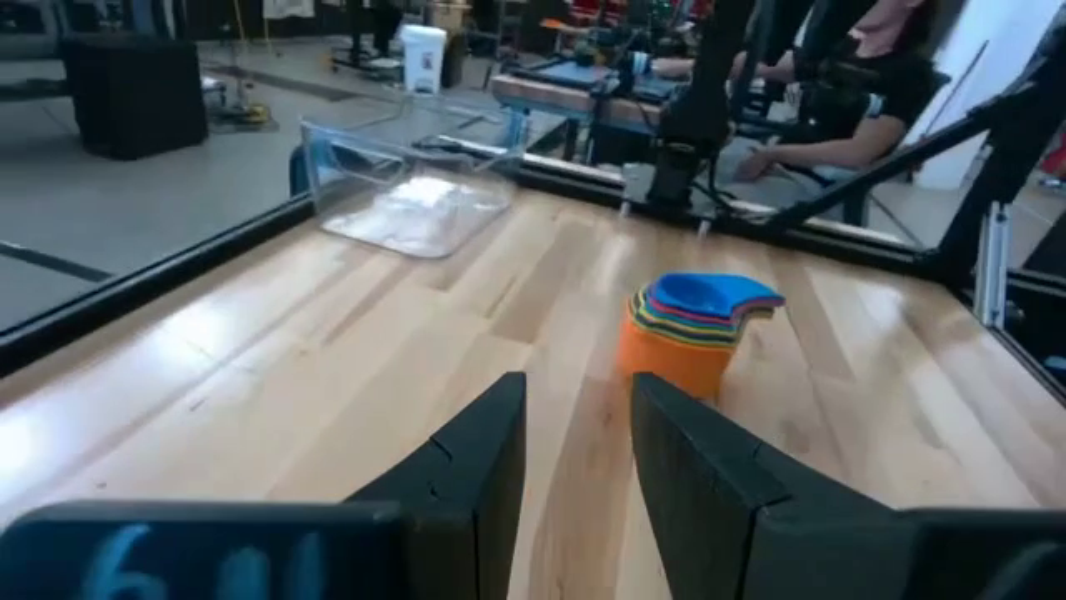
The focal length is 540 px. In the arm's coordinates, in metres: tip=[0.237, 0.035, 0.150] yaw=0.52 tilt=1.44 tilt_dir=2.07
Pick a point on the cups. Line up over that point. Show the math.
Cups: at (690, 327)
Going straight down, the gripper lands: below the image
Error right in the image: about 0.106 m
Error up in the image: about 0.222 m
Image right, in the arm's axes = (cos(yaw), sin(yaw)) = (cos(0.52), sin(0.52)) = (0.868, 0.497)
Image up, in the arm's axes = (-sin(yaw), cos(yaw)) = (-0.497, 0.868)
Move = error right * image right + error up * image up = 0.106 * (0.868, 0.497) + 0.222 * (-0.497, 0.868) = (-0.018, 0.245) m
Target = tip + move = (0.237, 0.035) + (-0.018, 0.245) = (0.219, 0.280) m
Distance to move = sqrt((-0.018)^2 + 0.245^2) = 0.246 m
Lined up already (within 0.02 m)? 0.246 >= 0.02, so no
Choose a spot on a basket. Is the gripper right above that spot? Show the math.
Basket: at (413, 189)
Going straight down, the gripper lands: below the image
Error right in the image: about -0.113 m
Error up in the image: about 0.400 m
Image right, in the arm's axes = (cos(yaw), sin(yaw)) = (cos(0.52), sin(0.52)) = (0.868, 0.497)
Image up, in the arm's axes = (-sin(yaw), cos(yaw)) = (-0.497, 0.868)
Move = error right * image right + error up * image up = -0.113 * (0.868, 0.497) + 0.400 * (-0.497, 0.868) = (-0.297, 0.291) m
Target = tip + move = (0.237, 0.035) + (-0.297, 0.291) = (-0.060, 0.326) m
Distance to move = sqrt((-0.297)^2 + 0.291^2) = 0.416 m
Lined up (within 0.02 m)? 0.416 >= 0.02, so no
